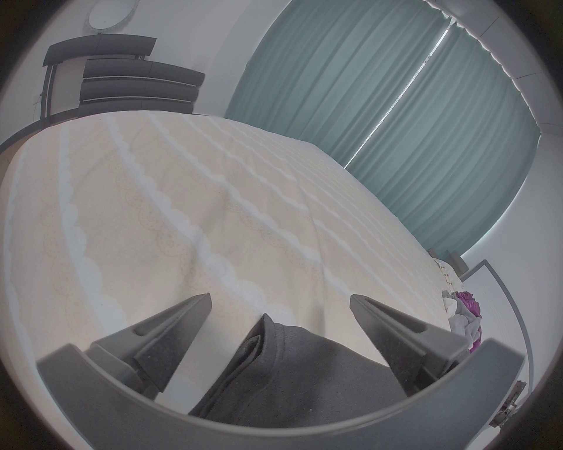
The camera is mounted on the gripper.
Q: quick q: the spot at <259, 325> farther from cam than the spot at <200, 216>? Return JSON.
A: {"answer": false}
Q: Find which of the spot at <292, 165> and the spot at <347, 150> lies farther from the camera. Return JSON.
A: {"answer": "spot at <347, 150>"}
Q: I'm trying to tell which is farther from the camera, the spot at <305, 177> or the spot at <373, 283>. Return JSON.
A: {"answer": "spot at <305, 177>"}
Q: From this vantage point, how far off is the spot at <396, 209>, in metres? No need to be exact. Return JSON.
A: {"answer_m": 1.26}
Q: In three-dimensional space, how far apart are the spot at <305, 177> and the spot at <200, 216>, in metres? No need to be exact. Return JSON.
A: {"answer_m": 0.28}
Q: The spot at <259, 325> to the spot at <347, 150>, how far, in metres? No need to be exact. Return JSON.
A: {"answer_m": 1.55}
